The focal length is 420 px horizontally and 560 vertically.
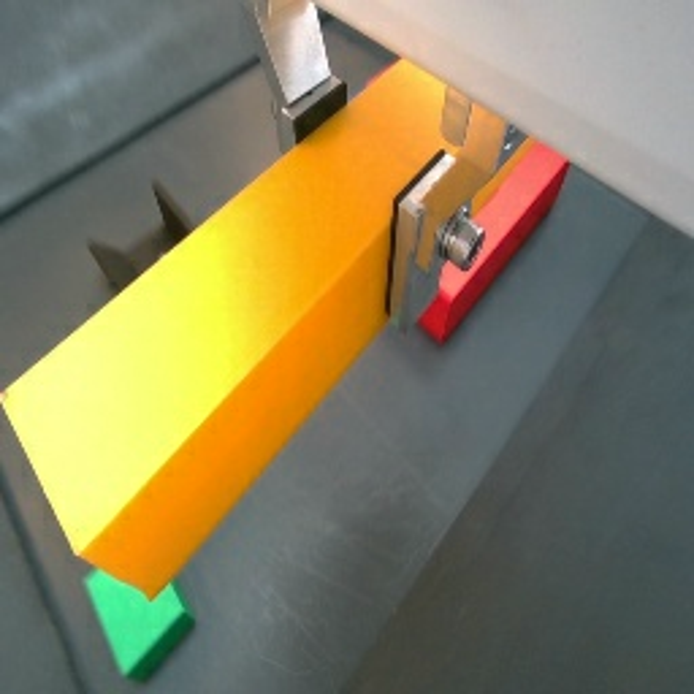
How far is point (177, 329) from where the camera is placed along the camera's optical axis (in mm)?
106

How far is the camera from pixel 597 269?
45.8 cm

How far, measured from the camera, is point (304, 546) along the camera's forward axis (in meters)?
0.333

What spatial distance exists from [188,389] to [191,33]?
2.053 feet

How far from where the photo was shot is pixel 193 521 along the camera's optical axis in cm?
11.3

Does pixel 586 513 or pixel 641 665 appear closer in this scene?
pixel 641 665

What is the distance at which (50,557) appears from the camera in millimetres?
329

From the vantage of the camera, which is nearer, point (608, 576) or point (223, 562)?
point (608, 576)

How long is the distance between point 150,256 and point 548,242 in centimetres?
44.5

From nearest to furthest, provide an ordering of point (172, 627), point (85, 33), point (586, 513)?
point (586, 513), point (172, 627), point (85, 33)

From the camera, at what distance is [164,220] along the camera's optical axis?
18.82 inches

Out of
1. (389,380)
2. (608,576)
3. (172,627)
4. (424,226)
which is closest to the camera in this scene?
(424,226)

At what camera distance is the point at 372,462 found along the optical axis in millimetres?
363

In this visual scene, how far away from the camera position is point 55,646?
0.960 ft

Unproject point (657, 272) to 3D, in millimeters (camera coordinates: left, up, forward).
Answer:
(-304, 53, 401)

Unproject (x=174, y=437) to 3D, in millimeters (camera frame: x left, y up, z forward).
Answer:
(36, -15, 93)

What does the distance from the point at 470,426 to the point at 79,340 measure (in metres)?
0.333

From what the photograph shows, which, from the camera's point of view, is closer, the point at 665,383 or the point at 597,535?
the point at 597,535

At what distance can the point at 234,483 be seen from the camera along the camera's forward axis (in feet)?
0.395

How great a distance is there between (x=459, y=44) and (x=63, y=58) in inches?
24.50

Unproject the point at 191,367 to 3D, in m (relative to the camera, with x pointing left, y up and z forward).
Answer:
(0.035, -0.004, 0.101)

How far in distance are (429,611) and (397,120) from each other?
239mm

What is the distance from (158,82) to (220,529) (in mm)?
476
